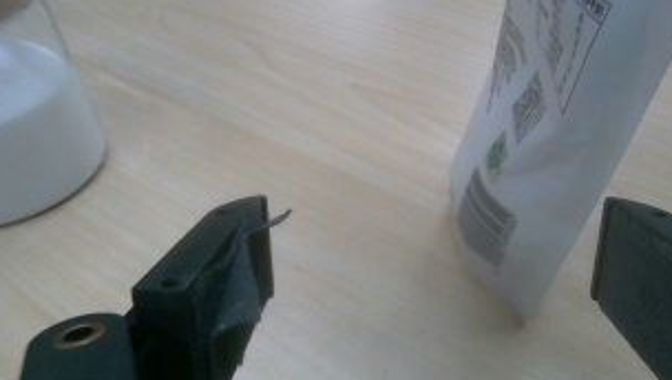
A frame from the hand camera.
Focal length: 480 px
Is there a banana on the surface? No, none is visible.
The pouch seen at (571, 93) vs point (149, 193), which is nearer the lens? Answer in a sentence. Checking the pouch seen at (571, 93) against point (149, 193), the one with less depth is the pouch seen at (571, 93).
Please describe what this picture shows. Two dark gripper jaws are positioned above a light wood-grain surface, with a white printed pouch standing at the right and a partly visible clear container with white contents at the left.
Calculate the distance from the pouch seen at (571, 93) to point (9, 370). Answer in a sentence. Going straight from the pouch seen at (571, 93) to point (9, 370) covers 18.7 centimeters.
the depth at point (383, 372)? Answer in a sentence. The depth of point (383, 372) is 15.8 centimeters.
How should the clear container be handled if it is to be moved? It should be gripped gently by its sides and kept upright so that its contents do not spill.
